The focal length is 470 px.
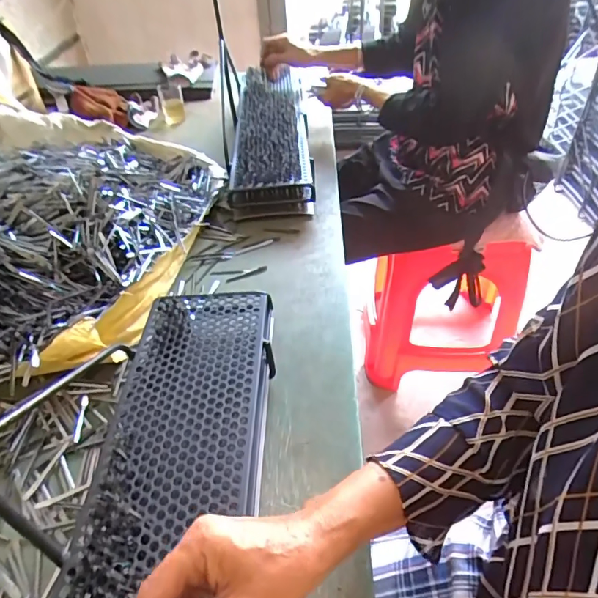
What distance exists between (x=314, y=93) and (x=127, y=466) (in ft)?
2.93

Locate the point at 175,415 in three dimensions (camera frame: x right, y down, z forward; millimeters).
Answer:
(-121, 115, 458)

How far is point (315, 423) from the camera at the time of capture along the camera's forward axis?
0.53 metres

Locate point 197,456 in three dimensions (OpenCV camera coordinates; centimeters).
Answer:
(-9.3, 14.4, 42.7)

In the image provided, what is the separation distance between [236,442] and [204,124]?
3.651 ft

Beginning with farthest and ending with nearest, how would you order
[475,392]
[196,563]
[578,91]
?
[578,91] → [475,392] → [196,563]

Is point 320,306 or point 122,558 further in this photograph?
point 320,306

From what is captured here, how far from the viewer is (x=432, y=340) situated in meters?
1.49

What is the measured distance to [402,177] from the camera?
3.159 feet

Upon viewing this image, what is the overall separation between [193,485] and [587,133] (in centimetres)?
213.3

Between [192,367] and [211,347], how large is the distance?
32 millimetres

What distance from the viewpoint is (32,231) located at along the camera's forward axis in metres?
0.68

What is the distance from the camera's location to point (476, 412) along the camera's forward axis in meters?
0.35

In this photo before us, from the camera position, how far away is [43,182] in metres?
0.75

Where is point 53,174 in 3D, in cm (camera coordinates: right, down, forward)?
(-41.0, -20.7, 77.7)

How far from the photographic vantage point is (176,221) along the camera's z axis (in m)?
0.76

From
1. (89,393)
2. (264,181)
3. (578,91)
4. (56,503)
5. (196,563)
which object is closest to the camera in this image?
(196,563)

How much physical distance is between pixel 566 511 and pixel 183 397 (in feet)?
1.13

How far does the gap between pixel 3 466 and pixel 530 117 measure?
3.164 feet

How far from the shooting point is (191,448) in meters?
0.43

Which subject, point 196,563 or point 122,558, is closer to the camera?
point 196,563

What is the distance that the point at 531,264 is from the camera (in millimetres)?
1068

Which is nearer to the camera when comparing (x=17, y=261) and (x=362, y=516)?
(x=362, y=516)
